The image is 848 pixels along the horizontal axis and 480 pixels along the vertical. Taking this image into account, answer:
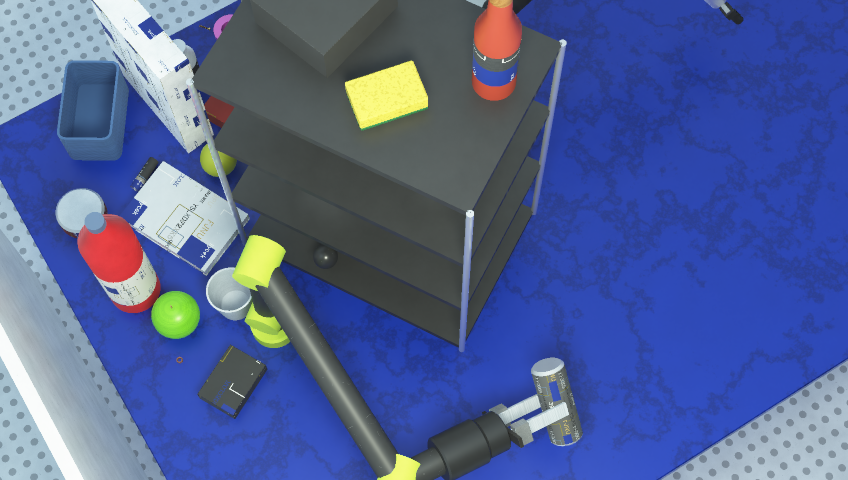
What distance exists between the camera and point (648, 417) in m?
2.329

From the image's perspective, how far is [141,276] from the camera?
90.18 inches

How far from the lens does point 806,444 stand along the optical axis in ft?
9.772

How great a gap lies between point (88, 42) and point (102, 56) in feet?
0.173

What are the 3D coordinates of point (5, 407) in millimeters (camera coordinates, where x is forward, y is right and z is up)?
(3021, -901, -361)

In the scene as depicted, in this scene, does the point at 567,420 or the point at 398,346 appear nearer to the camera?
the point at 567,420

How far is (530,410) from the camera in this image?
2.209 m

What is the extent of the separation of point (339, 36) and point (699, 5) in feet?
3.315

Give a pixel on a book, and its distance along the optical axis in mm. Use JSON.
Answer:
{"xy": [183, 218], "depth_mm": 2441}

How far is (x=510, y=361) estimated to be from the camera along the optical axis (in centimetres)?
236.6

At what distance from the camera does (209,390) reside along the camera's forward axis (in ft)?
7.616

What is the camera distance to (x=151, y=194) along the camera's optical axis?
245.8 centimetres

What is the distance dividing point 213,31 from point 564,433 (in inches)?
39.75

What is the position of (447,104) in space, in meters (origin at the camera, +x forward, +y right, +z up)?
(1.872, 0.031, 0.181)

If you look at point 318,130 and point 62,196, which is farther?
point 62,196

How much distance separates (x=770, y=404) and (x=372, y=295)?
691 millimetres

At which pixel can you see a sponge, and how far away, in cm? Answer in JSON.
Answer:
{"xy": [386, 95], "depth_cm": 184.4}

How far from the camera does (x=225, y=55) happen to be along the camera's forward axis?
190.1cm

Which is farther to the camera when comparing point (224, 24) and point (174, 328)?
point (224, 24)
